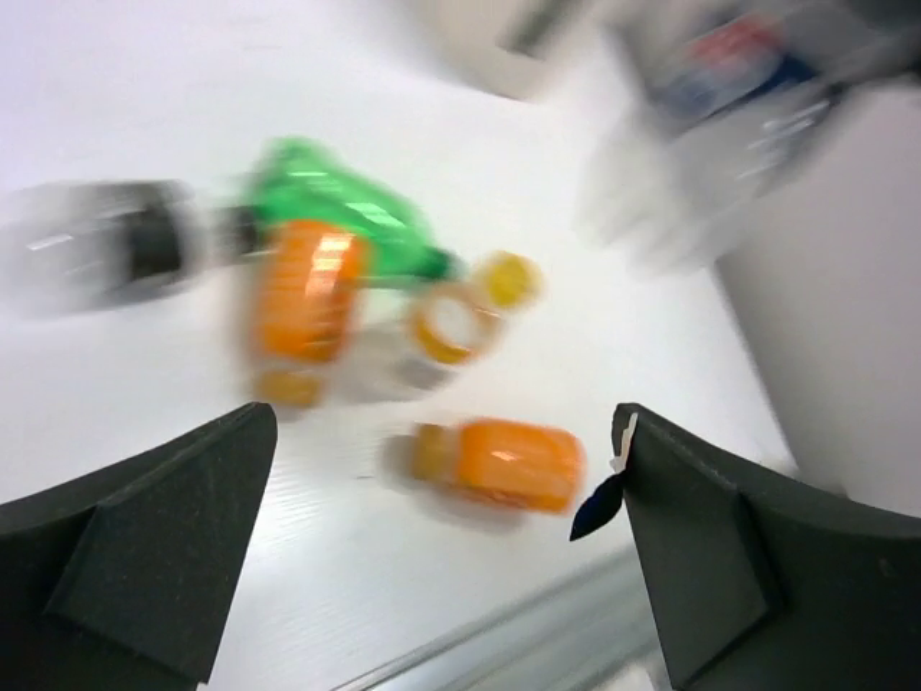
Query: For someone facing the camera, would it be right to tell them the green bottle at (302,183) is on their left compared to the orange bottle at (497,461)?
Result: No.
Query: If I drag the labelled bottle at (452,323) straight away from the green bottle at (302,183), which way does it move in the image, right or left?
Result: Right.
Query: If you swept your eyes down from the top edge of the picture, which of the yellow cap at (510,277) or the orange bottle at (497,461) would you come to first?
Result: The yellow cap.
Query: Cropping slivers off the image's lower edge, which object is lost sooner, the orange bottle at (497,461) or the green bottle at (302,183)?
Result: The orange bottle.
